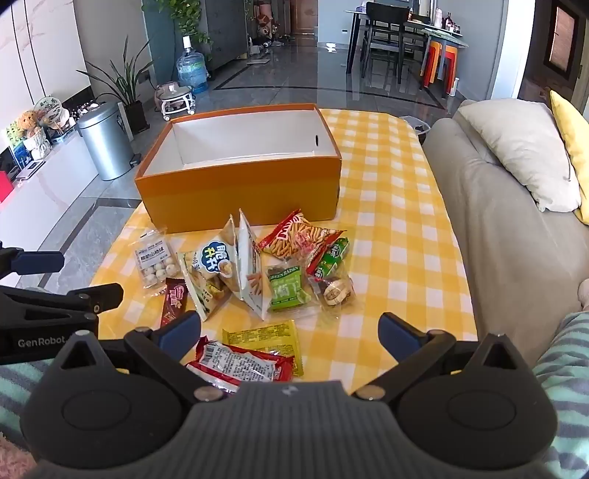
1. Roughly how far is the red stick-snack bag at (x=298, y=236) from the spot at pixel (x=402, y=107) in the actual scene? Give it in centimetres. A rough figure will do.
205 cm
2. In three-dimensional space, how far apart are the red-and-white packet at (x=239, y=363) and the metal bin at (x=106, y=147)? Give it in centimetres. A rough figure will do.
140 cm
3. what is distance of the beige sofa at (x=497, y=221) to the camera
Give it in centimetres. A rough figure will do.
47 cm
